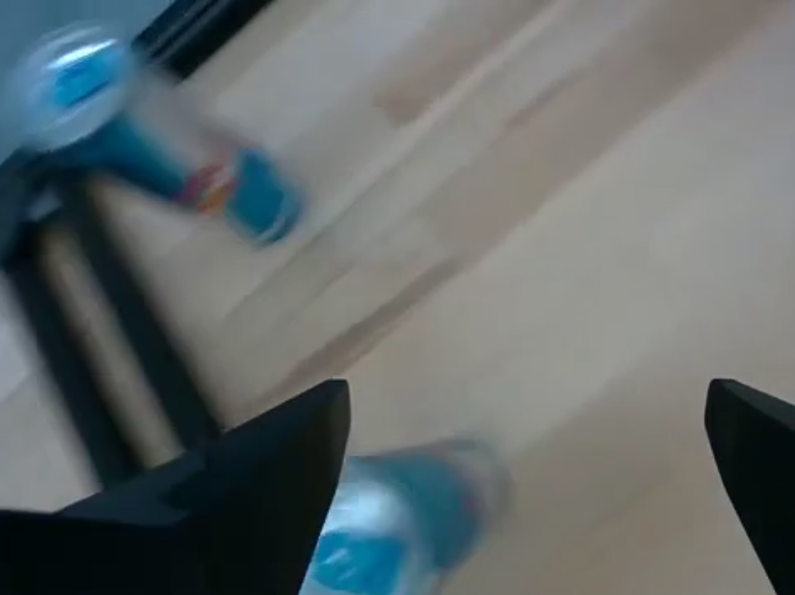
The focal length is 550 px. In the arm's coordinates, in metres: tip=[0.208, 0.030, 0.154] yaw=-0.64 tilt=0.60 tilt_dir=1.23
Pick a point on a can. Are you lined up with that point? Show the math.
Can: at (106, 114)
Spot straight below the gripper: (560, 419)
Offset right in the picture ≈ -0.158 m
Offset up in the picture ≈ 0.109 m
Picture right, in the arm's axes = (cos(yaw), sin(yaw)) = (cos(-0.64), sin(-0.64)) = (0.802, -0.597)
Picture up, in the arm's axes = (-sin(yaw), cos(yaw)) = (0.597, 0.802)
Move = offset right * picture right + offset up * picture up = -0.158 * (0.802, -0.597) + 0.109 * (0.597, 0.802) = (-0.062, 0.182) m
New position = tip + move = (0.208, 0.030) + (-0.062, 0.182) = (0.146, 0.212) m
Distance to move = sqrt((-0.062)^2 + 0.182^2) = 0.192 m
Lined up (within 0.02 m)? 0.192 >= 0.02, so no
